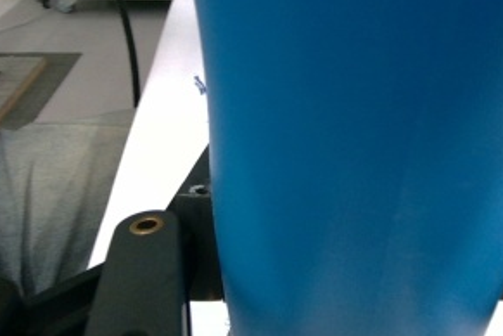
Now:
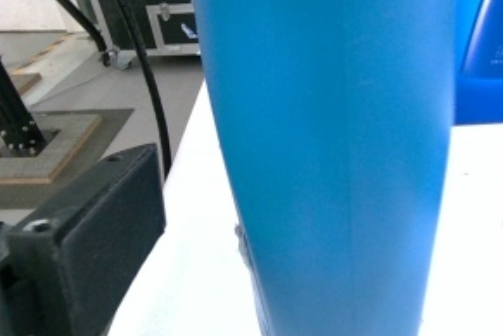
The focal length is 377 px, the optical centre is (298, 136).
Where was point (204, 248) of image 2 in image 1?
[185, 117]
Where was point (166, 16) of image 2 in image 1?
out of view
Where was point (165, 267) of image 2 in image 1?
[155, 128]
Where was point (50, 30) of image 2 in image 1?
out of view
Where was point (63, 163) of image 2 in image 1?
[7, 106]
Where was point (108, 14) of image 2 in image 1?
out of view
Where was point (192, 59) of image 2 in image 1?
[142, 5]
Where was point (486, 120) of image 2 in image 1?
hidden
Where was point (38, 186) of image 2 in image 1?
out of view
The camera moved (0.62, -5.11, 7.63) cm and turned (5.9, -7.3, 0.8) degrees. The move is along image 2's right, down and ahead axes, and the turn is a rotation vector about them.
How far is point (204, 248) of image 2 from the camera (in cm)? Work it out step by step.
Match in image 1: (185, 117)
Lens distortion: small
Corrected for the turn = (185, 117) rotated by (-5.9, 7.3, -0.8) degrees = (236, 157)
Disparity in y = 157 - 248 = -91 px
Pixels from centre = 157 - 136 = 21 px
Depth = (focal length · move down - pixels from centre · move ahead) / disparity = (377 · (-5.11) - 21 · 7.63) / (-91) = (-1926.47 - 160.23) / (-91) = -2086.7 / (-91) = 22.9 cm
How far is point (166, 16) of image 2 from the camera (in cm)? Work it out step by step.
Match in image 1: out of view, so can't triangulate
Depth by eye ≈ 179.6 cm
